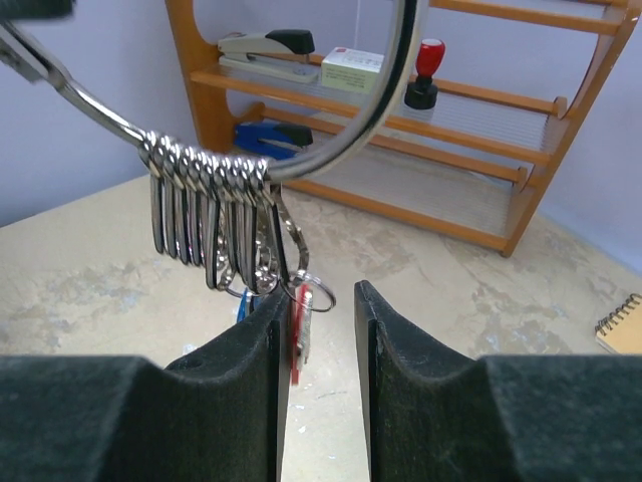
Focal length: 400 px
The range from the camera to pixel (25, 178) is 57.1 centimetres.
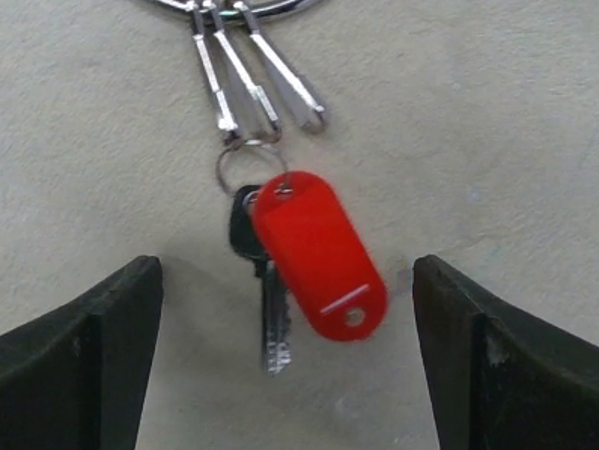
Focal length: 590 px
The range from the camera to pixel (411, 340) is 16.4 centimetres.
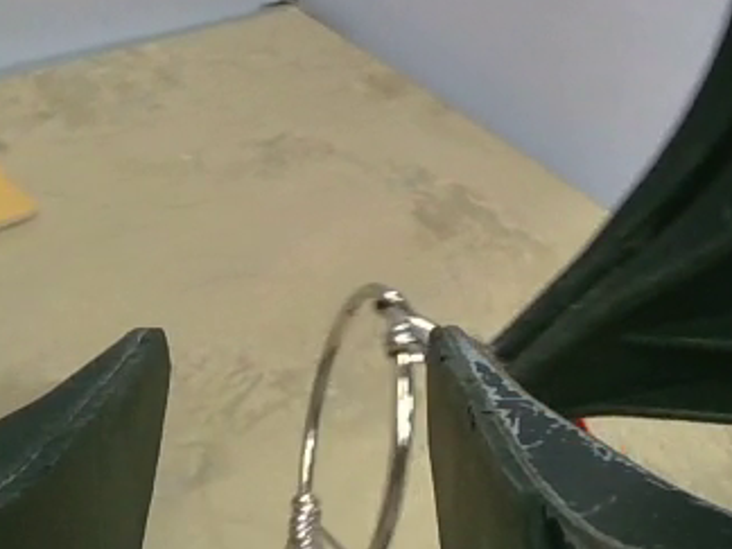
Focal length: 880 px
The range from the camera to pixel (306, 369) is 52.8 centimetres.
